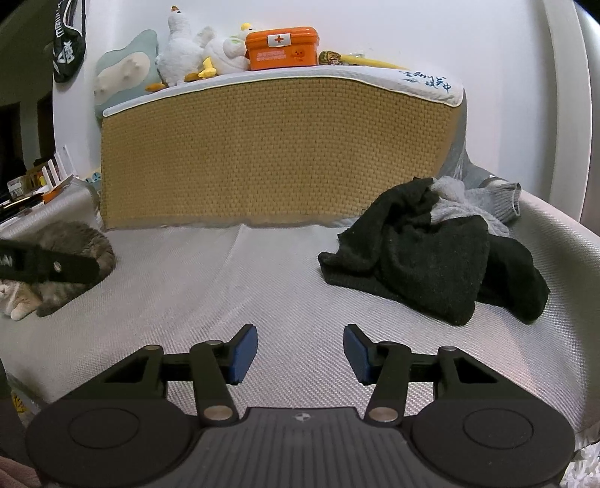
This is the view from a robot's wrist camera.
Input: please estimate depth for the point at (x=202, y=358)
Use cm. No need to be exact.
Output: 9 centimeters
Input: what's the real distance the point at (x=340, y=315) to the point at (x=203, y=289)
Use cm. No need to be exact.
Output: 26 centimeters
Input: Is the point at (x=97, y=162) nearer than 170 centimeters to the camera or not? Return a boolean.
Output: true
